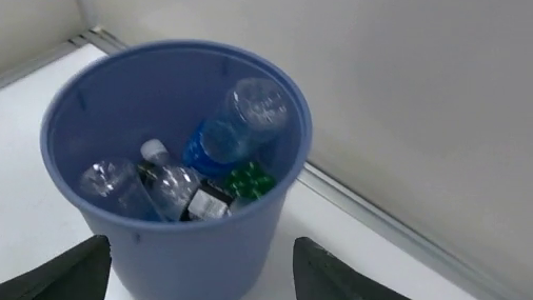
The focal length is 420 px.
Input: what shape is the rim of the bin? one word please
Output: round
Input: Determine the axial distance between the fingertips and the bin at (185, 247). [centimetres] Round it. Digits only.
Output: 10
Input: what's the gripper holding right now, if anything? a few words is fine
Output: nothing, it looks open
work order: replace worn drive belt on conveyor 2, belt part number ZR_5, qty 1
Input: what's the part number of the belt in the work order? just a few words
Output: ZR_5
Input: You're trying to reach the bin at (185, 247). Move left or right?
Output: left
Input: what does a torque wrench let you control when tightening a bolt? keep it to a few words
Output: how much torque is applied
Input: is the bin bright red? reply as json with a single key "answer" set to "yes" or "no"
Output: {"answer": "no"}
